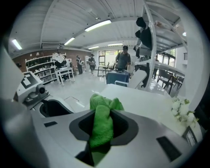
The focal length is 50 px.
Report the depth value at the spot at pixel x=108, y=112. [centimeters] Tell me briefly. The depth of the spot at pixel x=108, y=112 is 8.4 cm.
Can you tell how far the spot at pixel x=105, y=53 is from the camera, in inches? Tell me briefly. In this image, the depth of the spot at pixel x=105, y=53 is roughly 168.1 in.
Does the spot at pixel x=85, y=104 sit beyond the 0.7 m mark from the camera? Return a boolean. true
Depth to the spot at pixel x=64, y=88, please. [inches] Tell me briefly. Along the camera's viewing axis, the spot at pixel x=64, y=88 is 76.4 in out.
